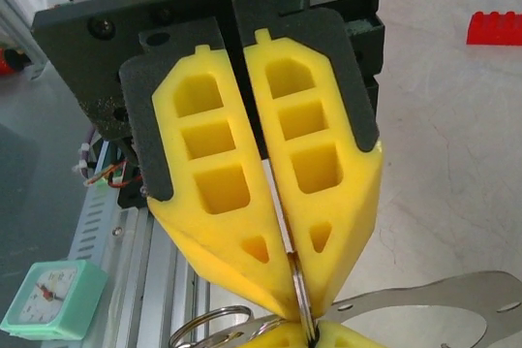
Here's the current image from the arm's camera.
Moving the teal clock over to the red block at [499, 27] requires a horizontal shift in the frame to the right.
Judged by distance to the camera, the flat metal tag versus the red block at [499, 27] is closer.
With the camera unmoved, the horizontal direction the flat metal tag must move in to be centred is left.
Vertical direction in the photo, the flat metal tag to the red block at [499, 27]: up.
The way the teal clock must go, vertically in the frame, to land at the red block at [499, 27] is up.
